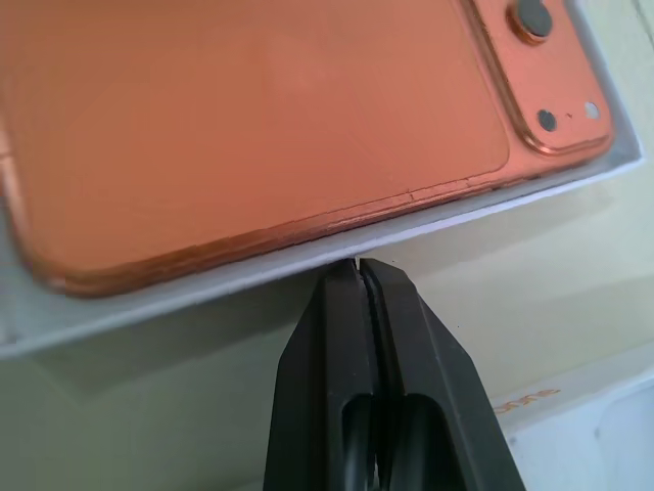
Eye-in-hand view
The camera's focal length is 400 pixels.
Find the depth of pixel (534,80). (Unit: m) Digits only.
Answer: 0.110
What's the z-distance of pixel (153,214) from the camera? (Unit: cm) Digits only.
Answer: 7.6
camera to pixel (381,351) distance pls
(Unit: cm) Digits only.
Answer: 6.6
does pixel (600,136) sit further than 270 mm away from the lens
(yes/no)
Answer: no
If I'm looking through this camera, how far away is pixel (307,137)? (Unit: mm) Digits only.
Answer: 86
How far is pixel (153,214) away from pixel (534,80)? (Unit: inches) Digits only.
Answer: 4.1
